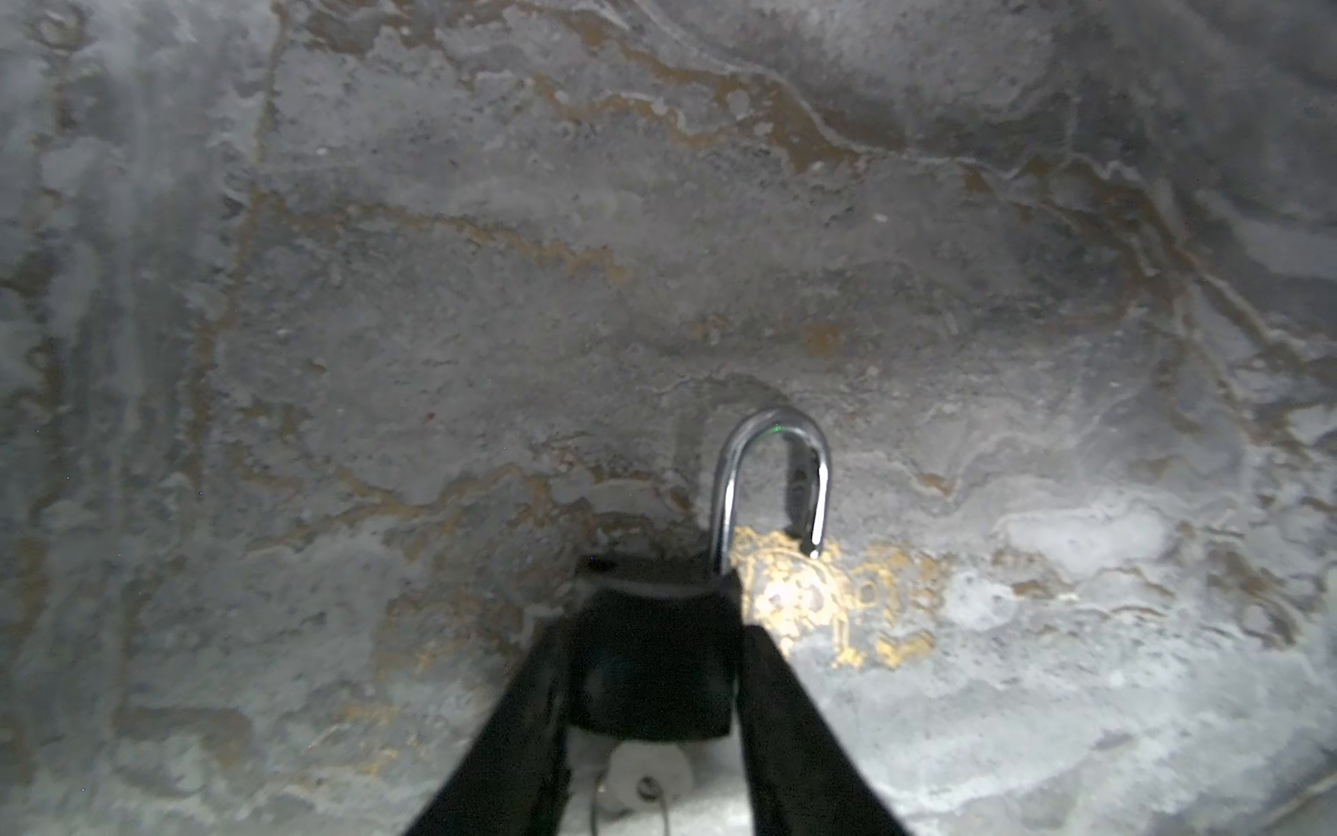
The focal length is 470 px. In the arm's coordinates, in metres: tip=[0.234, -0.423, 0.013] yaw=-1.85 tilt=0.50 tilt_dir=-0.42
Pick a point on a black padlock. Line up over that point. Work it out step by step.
Black padlock: pixel (651, 652)
Spot straight below the gripper: (653, 662)
Offset right in the picture: about -0.001 m
Offset up in the picture: about 0.006 m
Picture right, in the arm's axes = (cos(yaw), sin(yaw)) = (cos(-1.85), sin(-1.85)) = (-0.276, -0.961)
Picture up, in the arm's axes = (-sin(yaw), cos(yaw)) = (0.961, -0.276)
Move = offset right * picture right + offset up * picture up = -0.001 * (-0.276, -0.961) + 0.006 * (0.961, -0.276) = (0.006, -0.001) m
Target = tip + move = (0.234, -0.423) + (0.006, -0.001) = (0.240, -0.424) m
Distance to move = sqrt(0.006^2 + (-0.001)^2) = 0.006 m
Lined up to begin with (within 0.02 m)? 0.006 < 0.02, so yes
